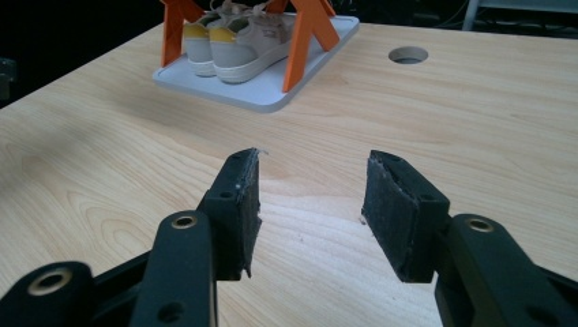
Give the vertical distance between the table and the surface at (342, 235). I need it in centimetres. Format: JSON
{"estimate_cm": 0.0}
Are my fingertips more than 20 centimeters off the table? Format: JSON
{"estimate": false}
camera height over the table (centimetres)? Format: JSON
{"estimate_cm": 20.3}
